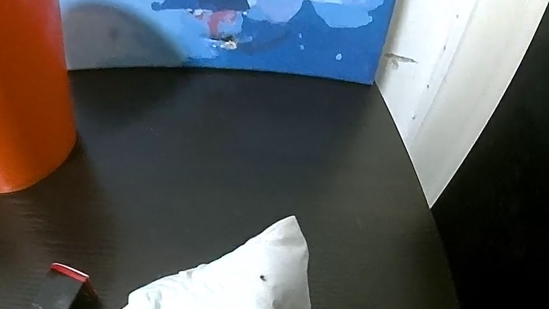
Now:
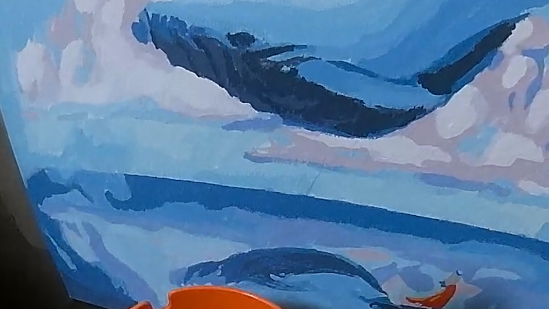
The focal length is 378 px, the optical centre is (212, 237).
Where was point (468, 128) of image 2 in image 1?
out of view
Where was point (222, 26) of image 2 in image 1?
out of view
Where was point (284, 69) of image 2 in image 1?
out of view
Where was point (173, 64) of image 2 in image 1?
out of view
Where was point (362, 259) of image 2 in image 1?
out of view
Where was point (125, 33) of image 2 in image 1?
out of view
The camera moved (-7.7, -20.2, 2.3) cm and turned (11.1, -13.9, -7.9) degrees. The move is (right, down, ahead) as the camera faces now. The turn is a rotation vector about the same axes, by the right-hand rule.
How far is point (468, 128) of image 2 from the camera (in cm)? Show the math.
Same point in image 1: out of view, so can't triangulate
Depth by eye ≈ 15.9 cm
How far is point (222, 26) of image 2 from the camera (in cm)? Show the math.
Same point in image 1: out of view, so can't triangulate
Depth by eye ≈ 17.0 cm
